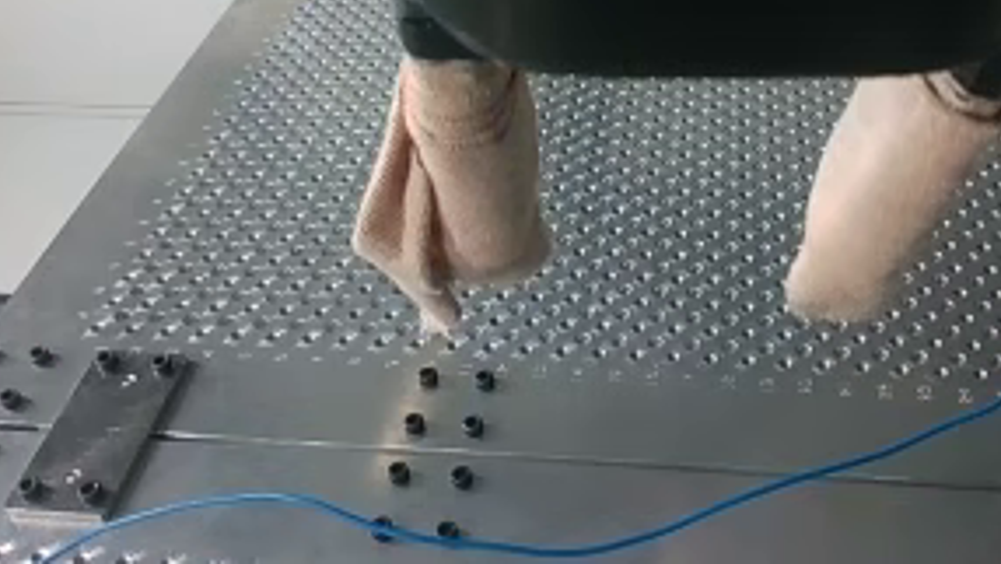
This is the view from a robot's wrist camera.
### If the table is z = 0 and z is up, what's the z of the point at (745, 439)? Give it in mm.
about 0 mm

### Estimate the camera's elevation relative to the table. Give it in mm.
about 427 mm

